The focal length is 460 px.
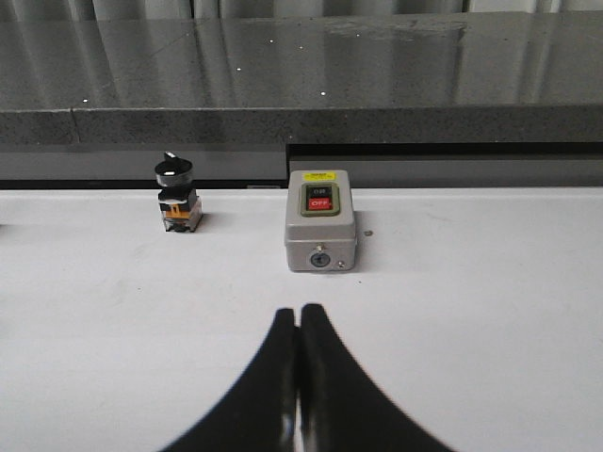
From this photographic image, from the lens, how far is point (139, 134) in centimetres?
48.7

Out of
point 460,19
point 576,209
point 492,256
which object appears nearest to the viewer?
point 492,256

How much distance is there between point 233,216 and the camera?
475 mm

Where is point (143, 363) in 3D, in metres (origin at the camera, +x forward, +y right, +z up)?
(0.315, -0.104, -0.100)

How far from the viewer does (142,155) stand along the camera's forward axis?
515mm

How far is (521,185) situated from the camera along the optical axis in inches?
19.96

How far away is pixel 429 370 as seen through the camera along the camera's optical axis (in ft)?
0.99

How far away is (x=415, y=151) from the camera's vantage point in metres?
0.50

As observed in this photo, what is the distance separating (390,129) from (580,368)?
265 millimetres

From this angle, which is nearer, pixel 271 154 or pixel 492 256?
pixel 492 256

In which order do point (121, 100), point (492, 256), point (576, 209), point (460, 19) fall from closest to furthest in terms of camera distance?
point (492, 256) → point (576, 209) → point (121, 100) → point (460, 19)

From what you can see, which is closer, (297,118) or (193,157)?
(297,118)

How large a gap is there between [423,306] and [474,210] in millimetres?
159

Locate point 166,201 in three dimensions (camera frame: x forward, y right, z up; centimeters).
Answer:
(42.8, -12.2, 1.3)

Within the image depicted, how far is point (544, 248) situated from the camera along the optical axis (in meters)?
0.41

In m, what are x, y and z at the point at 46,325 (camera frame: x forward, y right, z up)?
(0.350, -0.188, -0.082)

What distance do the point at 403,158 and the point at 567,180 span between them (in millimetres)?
176

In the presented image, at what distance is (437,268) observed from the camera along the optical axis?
39.0cm

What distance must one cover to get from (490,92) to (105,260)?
0.41m

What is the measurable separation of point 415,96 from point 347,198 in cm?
15.8

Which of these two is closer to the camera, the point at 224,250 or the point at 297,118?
the point at 224,250

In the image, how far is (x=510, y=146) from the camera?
0.48m

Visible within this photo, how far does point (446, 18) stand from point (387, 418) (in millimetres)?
928
